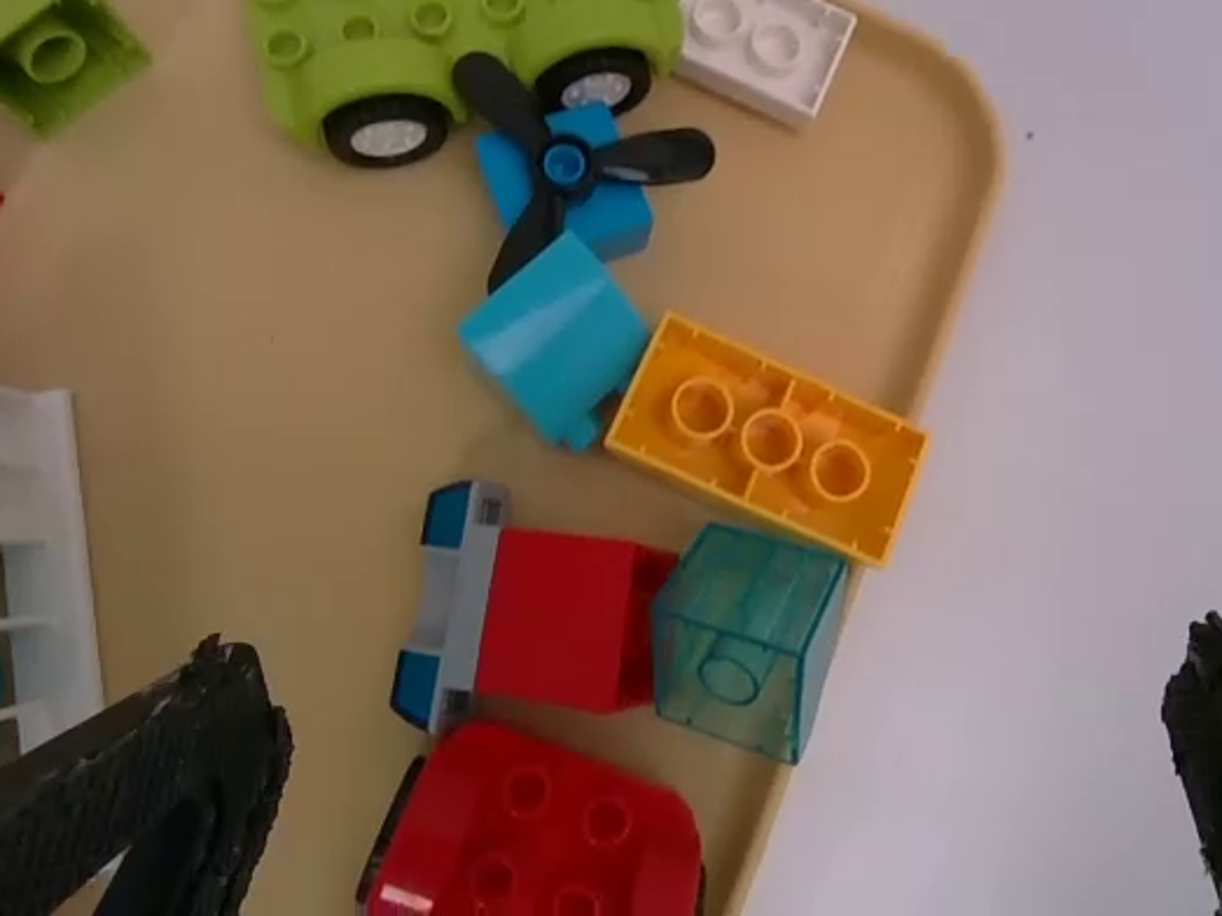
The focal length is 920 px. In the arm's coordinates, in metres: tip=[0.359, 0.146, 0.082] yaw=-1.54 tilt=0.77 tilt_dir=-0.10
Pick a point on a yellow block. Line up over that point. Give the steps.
Yellow block: pixel (765, 438)
Spot straight below the gripper: (651, 673)
Gap right in the picture ≈ 0.024 m
Gap up in the picture ≈ 0.048 m
Picture right, in the arm's axes = (cos(yaw), sin(yaw)) = (cos(-1.54), sin(-1.54)) = (0.031, -1.000)
Picture up, in the arm's axes = (-sin(yaw), cos(yaw)) = (1.000, 0.031)
Move = gap right × picture right + gap up × picture up = 0.024 × (0.031, -1.000) + 0.048 × (1.000, 0.031) = (0.049, -0.023) m
Goal = tip + move = (0.359, 0.146) + (0.049, -0.023) = (0.408, 0.123) m
Distance to move = √(0.049² + (-0.023)²) = 0.054 m
Lined up before moving (within 0.02 m)? 0.054 ≥ 0.02, so no
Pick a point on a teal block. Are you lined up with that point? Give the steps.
Teal block: pixel (748, 611)
Spot straight below the gripper: (651, 673)
Gap right in the picture ≈ 0.018 m
Gap up in the picture ≈ 0.011 m
Picture right, in the arm's axes = (cos(yaw), sin(yaw)) = (cos(-1.54), sin(-1.54)) = (0.031, -1.000)
Picture up, in the arm's axes = (-sin(yaw), cos(yaw)) = (1.000, 0.031)
Move = gap right × picture right + gap up × picture up = 0.018 × (0.031, -1.000) + 0.011 × (1.000, 0.031) = (0.012, -0.018) m
Goal = tip + move = (0.359, 0.146) + (0.012, -0.018) = (0.371, 0.128) m
Distance to move = √(0.012² + (-0.018)²) = 0.022 m
Lined up (within 0.02 m)? 0.022 ≥ 0.02, so no
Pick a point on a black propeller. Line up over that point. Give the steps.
Black propeller: pixel (568, 169)
Spot straight below the gripper: (651, 673)
Gap right in the picture ≈ -0.021 m
Gap up in the picture ≈ 0.106 m
Picture right, in the arm's axes = (cos(yaw), sin(yaw)) = (cos(-1.54), sin(-1.54)) = (0.031, -1.000)
Picture up, in the arm's axes = (-sin(yaw), cos(yaw)) = (1.000, 0.031)
Move = gap right × picture right + gap up × picture up = -0.021 × (0.031, -1.000) + 0.106 × (1.000, 0.031) = (0.105, 0.024) m
Goal = tip + move = (0.359, 0.146) + (0.105, 0.024) = (0.464, 0.170) m
Distance to move = √(0.105² + 0.024²) = 0.108 m
Lined up before moving (within 0.02 m)? 0.108 ≥ 0.02, so no
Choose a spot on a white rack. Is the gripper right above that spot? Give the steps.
White rack: pixel (8, 447)
Spot straight below the gripper: (651, 673)
Gap right in the picture ≈ -0.131 m
Gap up in the picture ≈ 0.043 m
Picture right, in the arm's axes = (cos(yaw), sin(yaw)) = (cos(-1.54), sin(-1.54)) = (0.031, -1.000)
Picture up, in the arm's axes = (-sin(yaw), cos(yaw)) = (1.000, 0.031)
Move = gap right × picture right + gap up × picture up = -0.131 × (0.031, -1.000) + 0.043 × (1.000, 0.031) = (0.039, 0.132) m
Goal = tip + move = (0.359, 0.146) + (0.039, 0.132) = (0.398, 0.278) m
Distance to move = √(0.039² + 0.132²) = 0.138 m
Lined up (within 0.02 m)? 0.138 ≥ 0.02, so no
